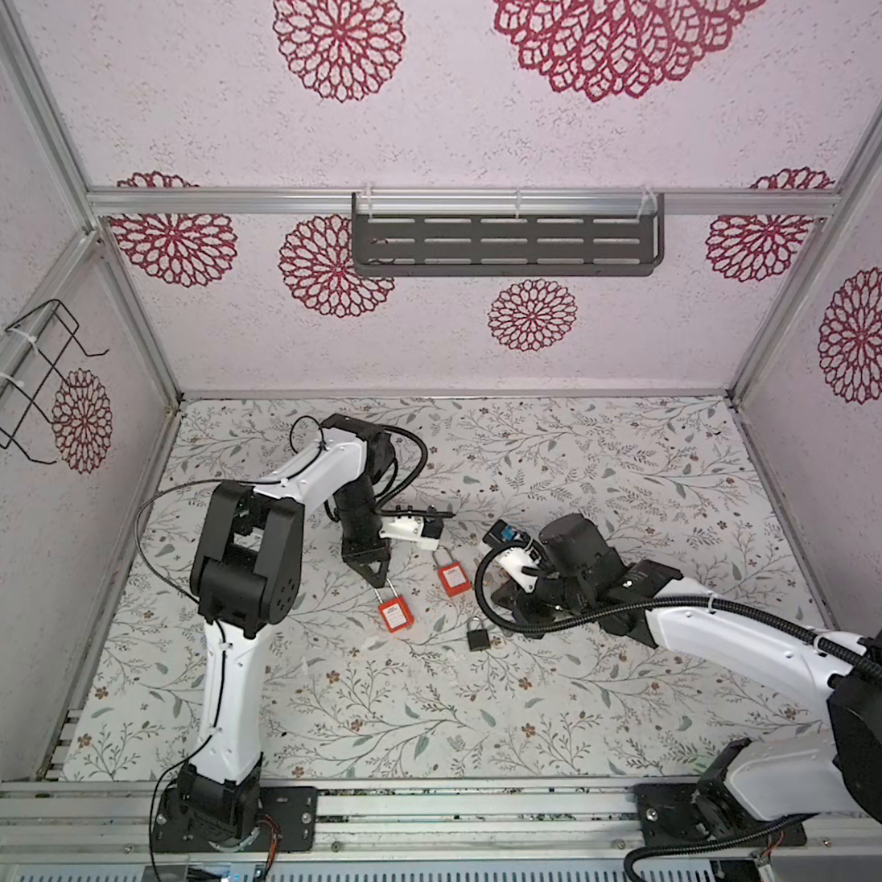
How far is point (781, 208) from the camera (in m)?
0.959
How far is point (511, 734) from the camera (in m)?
0.828
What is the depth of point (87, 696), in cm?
86.1
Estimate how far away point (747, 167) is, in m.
0.926
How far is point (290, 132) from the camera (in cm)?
87.4
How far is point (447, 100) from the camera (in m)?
0.842
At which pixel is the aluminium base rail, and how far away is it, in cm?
(584, 820), 77.0 cm
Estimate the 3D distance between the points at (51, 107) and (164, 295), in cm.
32.7
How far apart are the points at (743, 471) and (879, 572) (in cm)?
27.1
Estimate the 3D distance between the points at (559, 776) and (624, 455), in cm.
57.9
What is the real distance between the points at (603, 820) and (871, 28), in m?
1.089
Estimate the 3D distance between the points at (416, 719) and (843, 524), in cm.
76.1
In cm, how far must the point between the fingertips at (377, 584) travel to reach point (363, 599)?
5.1
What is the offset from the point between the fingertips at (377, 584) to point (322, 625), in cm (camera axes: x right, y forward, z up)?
-8.7, 0.7, -6.5
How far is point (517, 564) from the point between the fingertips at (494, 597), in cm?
11.5
